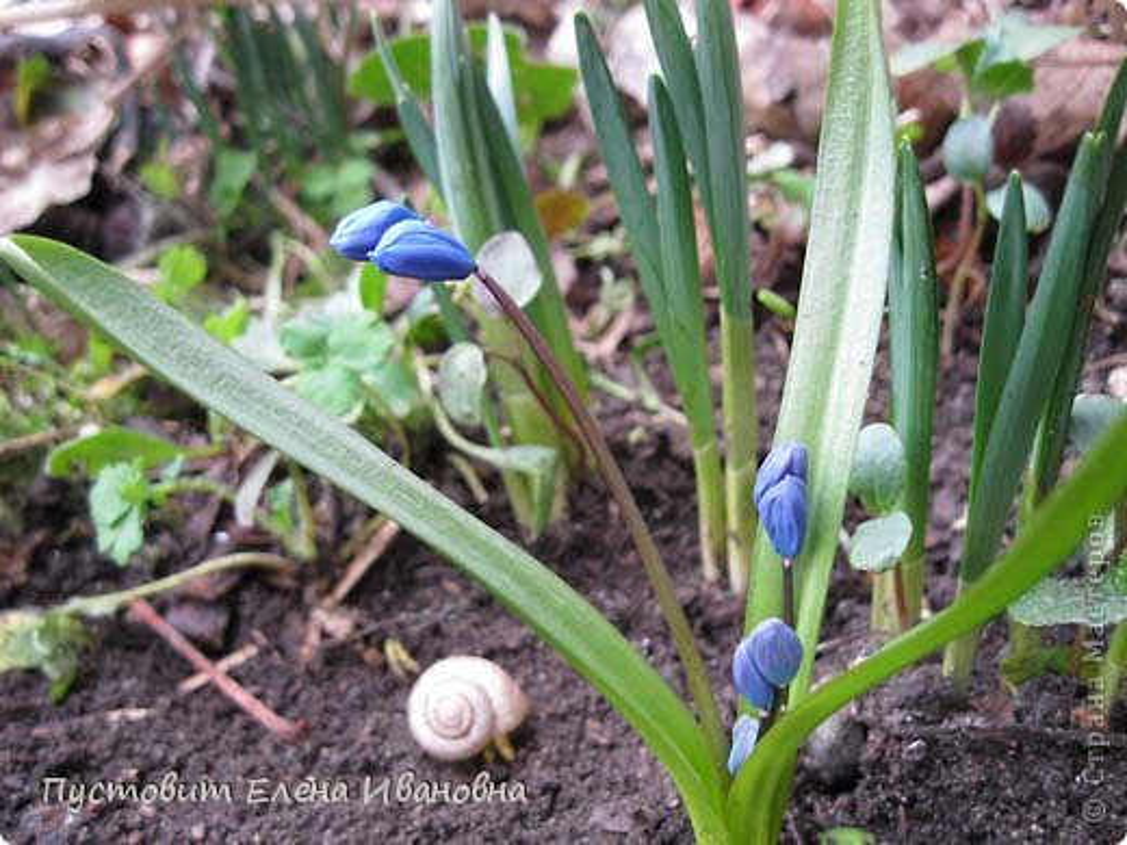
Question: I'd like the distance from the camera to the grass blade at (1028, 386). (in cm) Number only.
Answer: 29.1

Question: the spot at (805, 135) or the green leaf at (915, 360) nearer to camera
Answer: green leaf at (915, 360)

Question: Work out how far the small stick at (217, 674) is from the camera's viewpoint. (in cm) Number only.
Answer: 36.9

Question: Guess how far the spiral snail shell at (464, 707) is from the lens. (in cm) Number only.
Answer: 33.3

